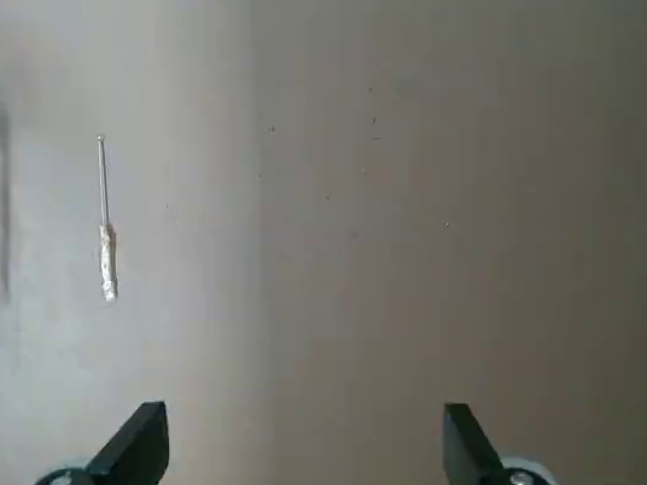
Prompt: How far does the test tube brush at 106,231 lie from the point of view of this shot? Answer in mm.
Response: 562

Prompt: Tell me how far it is between the point at 149,270 and the point at 217,115. Answer in mm.
Response: 204

Prompt: what depth is the point at 112,322 at
Answer in mm.
Response: 577

Prompt: i need the depth for the point at 217,115
Answer in mm.
Response: 545

